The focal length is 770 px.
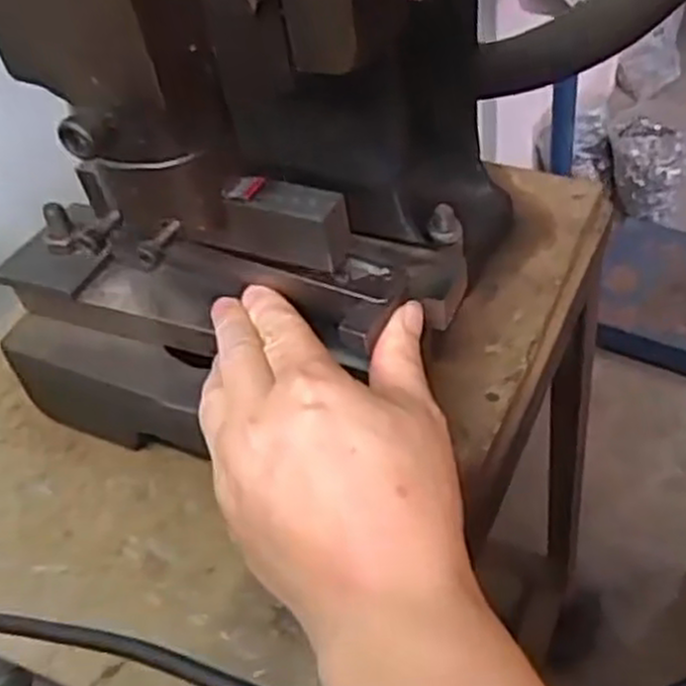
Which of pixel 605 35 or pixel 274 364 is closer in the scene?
pixel 274 364

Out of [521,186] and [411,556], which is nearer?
[411,556]

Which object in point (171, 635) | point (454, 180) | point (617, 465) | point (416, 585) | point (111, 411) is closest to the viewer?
point (416, 585)

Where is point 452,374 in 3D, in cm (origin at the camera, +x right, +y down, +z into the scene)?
(6.0, 1.7, 40.6)

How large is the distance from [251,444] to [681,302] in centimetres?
118.8

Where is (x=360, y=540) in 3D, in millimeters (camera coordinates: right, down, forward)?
(7, 61, 236)

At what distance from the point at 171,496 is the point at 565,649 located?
0.808 metres

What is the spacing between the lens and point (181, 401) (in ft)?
1.141

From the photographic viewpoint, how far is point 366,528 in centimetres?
23.8

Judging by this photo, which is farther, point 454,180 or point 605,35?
point 454,180

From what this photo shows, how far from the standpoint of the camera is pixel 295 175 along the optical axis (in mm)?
404

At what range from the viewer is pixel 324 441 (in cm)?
25.3

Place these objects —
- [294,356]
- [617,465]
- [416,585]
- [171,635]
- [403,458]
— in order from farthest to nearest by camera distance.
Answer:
[617,465], [171,635], [294,356], [403,458], [416,585]

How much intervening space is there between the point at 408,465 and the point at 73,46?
170 mm

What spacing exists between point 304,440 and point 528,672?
10.0cm

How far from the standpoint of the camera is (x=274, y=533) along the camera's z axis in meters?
0.253

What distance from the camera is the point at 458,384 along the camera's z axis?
40.2 cm

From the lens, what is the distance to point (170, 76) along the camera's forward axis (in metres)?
0.263

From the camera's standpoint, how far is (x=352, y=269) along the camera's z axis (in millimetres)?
319

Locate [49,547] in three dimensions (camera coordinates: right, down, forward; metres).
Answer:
(-0.129, 0.093, 0.368)

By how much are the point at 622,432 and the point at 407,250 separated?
0.961 m

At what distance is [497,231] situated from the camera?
18.35 inches

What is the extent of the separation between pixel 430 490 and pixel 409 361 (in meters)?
0.065
